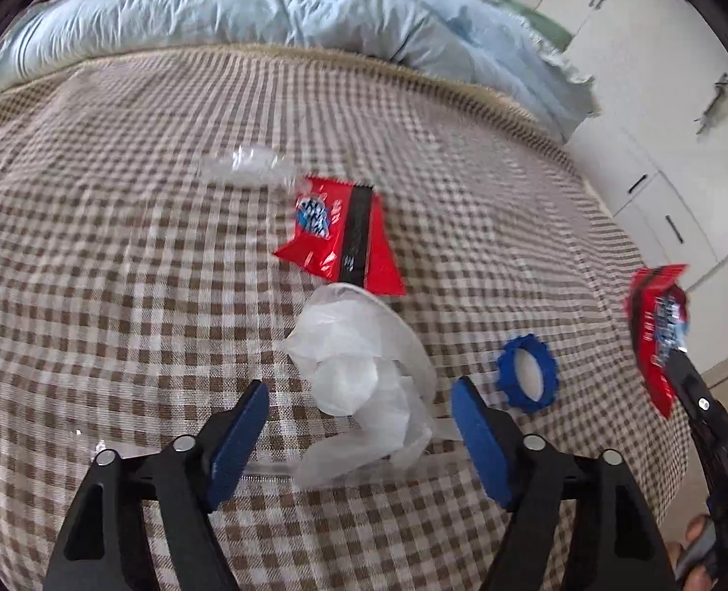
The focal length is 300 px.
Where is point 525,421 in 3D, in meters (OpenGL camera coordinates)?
(0.107, -0.082, -0.166)

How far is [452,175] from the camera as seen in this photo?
28.4 centimetres

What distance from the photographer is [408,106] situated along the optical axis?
340 millimetres

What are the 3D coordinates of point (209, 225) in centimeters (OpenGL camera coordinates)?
(-9.2, 4.3, -16.0)

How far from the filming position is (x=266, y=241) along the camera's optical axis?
0.168 metres

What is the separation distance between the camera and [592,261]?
34.0 cm

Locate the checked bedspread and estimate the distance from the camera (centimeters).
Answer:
(119, 270), 12.2 centimeters

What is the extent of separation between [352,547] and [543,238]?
344mm

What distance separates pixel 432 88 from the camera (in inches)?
15.04

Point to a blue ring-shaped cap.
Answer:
(526, 373)

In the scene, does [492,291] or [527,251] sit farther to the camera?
[527,251]

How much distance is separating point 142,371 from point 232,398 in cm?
4.6

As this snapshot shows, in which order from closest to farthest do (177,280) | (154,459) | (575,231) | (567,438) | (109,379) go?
(154,459) < (109,379) < (177,280) < (567,438) < (575,231)

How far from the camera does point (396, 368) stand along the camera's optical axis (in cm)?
12.2

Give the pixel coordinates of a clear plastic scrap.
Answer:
(246, 166)

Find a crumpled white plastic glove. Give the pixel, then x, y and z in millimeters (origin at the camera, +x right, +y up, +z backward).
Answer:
[363, 368], at (0, -30, -119)

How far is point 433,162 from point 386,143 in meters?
0.053

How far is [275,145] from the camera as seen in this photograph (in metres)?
0.220

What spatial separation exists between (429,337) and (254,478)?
0.395 feet

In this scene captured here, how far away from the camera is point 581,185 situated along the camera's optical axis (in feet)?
1.605

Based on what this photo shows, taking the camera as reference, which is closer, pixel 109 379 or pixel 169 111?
pixel 109 379

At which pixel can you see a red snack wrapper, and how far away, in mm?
[343, 232], 161 mm
